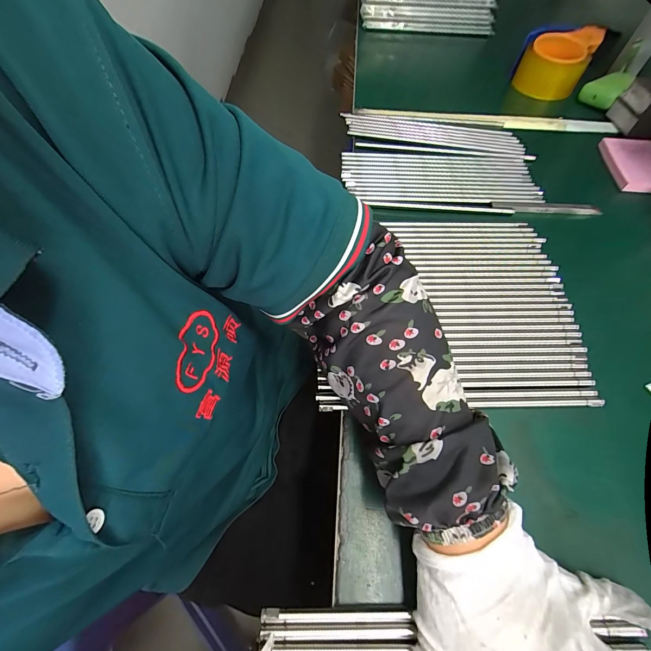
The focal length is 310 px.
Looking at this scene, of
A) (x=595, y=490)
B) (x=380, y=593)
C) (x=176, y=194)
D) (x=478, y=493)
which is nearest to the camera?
(x=176, y=194)

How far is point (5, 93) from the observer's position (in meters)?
0.100

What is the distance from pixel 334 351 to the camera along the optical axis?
214mm

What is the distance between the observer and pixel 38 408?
10.7 cm

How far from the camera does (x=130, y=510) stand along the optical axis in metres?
0.165

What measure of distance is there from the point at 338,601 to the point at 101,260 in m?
0.249

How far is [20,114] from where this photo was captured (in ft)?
0.339

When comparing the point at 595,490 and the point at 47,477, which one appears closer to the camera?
the point at 47,477

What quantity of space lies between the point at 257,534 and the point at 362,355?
289mm

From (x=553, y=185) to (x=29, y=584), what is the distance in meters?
0.703

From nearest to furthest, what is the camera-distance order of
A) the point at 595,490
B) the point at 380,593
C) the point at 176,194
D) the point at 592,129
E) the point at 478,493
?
the point at 176,194
the point at 478,493
the point at 380,593
the point at 595,490
the point at 592,129

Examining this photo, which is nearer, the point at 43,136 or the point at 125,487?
the point at 43,136

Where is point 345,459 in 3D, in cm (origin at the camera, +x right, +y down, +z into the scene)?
(1.6, 10.8, 25.3)

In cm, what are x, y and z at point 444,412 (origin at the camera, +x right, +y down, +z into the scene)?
(7.1, 5.2, 18.7)

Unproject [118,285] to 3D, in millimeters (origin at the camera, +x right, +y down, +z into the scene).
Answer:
(-88, -17, 134)

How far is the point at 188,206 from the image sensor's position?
145mm

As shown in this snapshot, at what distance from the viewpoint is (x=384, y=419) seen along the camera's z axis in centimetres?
19.5

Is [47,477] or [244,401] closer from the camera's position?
[47,477]

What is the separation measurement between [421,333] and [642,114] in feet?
1.713

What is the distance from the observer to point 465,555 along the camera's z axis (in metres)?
0.176

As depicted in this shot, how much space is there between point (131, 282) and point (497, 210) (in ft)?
1.317

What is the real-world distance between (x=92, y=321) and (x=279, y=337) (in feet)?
0.956

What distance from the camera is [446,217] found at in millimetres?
383
